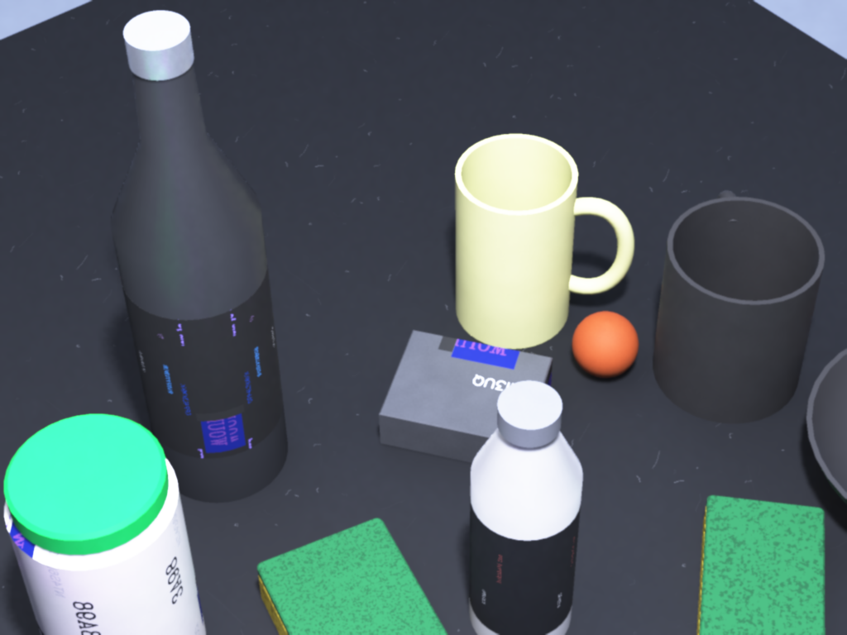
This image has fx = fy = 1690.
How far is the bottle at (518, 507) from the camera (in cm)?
81.4
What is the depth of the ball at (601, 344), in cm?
99.9
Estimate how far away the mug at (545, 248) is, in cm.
105.4
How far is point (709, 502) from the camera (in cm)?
92.4
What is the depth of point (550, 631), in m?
0.878
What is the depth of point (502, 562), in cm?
83.2
